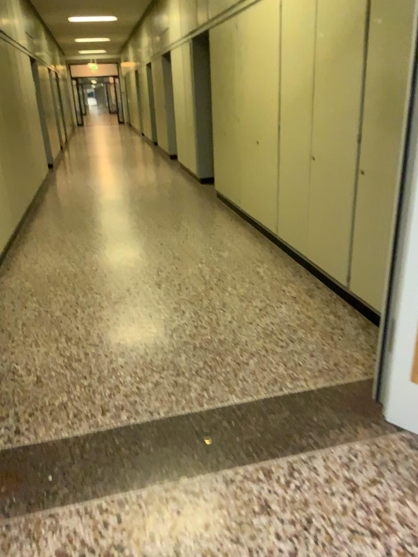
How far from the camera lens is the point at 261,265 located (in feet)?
13.6

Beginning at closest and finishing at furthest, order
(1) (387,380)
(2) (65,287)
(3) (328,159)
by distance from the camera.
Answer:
(1) (387,380) < (3) (328,159) < (2) (65,287)

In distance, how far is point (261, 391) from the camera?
95.2 inches

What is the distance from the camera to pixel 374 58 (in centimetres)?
258

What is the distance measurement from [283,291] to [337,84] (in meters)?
1.52

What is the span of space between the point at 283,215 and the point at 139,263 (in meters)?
1.41

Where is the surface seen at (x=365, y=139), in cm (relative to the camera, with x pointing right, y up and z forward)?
(94, 80, 275)

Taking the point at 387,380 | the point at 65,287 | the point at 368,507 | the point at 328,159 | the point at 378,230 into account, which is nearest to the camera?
the point at 368,507

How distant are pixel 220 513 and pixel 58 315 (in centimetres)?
212

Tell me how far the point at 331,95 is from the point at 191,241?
219 centimetres

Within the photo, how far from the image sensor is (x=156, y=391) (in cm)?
247

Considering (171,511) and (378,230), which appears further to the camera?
(378,230)

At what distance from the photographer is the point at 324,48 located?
3096mm

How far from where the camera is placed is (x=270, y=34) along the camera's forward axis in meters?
3.94

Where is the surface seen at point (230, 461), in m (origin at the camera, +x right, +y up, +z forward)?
(0.10, -0.81, 1.97)

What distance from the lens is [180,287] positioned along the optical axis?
377cm

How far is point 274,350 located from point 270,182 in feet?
6.99

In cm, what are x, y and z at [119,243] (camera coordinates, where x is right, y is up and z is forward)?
(-94, 31, 489)

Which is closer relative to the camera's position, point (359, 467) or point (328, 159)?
point (359, 467)

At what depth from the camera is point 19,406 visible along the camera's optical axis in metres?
2.40

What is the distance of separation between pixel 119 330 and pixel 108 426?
99cm

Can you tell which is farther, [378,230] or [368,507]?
[378,230]

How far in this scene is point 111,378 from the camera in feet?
8.55
